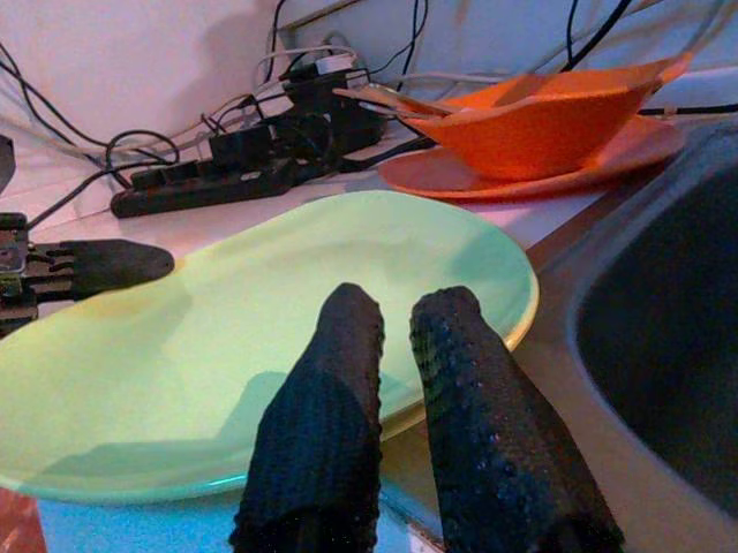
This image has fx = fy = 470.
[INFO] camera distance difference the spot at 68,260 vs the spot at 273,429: 19 centimetres
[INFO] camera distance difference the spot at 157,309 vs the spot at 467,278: 4 centimetres
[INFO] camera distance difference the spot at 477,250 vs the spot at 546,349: 6 centimetres
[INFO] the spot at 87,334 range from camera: 22 centimetres
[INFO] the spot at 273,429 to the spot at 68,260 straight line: 25 centimetres
